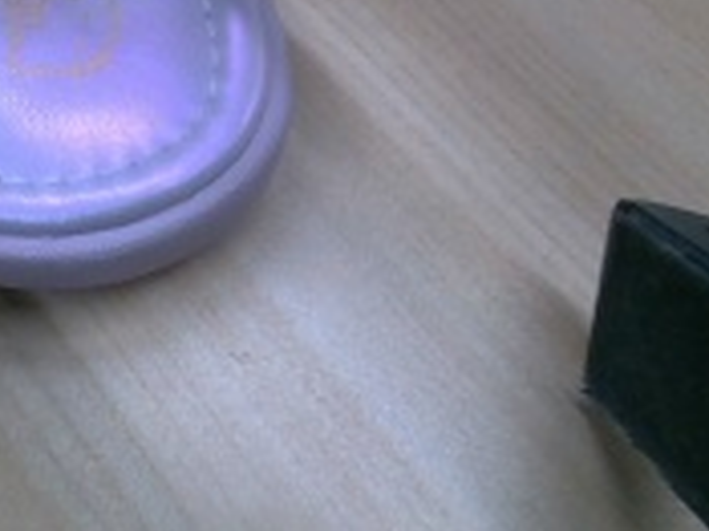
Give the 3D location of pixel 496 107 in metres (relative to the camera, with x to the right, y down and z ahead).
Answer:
(0.019, -0.022, 0.126)

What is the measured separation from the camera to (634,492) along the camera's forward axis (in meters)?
0.107

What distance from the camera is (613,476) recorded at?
10.7 cm

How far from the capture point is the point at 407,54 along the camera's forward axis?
12.8 cm

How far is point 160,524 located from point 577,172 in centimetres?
7.0

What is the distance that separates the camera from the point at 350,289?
0.364 ft

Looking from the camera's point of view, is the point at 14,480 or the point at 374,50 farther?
the point at 374,50

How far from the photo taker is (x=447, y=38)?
130 mm

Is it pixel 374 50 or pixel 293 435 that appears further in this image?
pixel 374 50

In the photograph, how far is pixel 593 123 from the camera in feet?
0.417

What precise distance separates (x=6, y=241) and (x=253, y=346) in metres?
0.032

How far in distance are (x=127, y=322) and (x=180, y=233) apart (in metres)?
0.014

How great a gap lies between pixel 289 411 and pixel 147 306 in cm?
2.1

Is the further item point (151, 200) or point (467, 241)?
point (467, 241)

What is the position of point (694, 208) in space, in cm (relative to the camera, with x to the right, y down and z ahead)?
(4.3, -0.8, 12.4)

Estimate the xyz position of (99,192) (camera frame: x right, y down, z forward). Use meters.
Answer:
(-0.028, -0.008, 0.094)

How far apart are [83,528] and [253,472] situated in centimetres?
2.0

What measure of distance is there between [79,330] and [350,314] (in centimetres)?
3.3

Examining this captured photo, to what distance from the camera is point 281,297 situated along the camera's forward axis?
0.109 metres

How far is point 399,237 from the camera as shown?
0.378 ft

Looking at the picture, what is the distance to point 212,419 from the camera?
0.101 m
